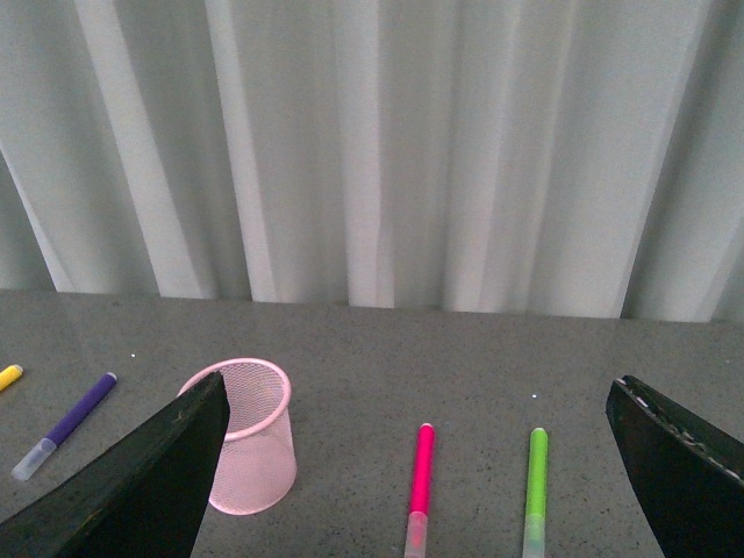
Of the pink pen at [420, 486] or the green pen at [535, 489], which would a left-moving sweep hit last?

the pink pen

Always grabbing the rightmost remaining item in view, which of the pink pen at [420, 486] or the green pen at [535, 489] gets picked second?

the pink pen

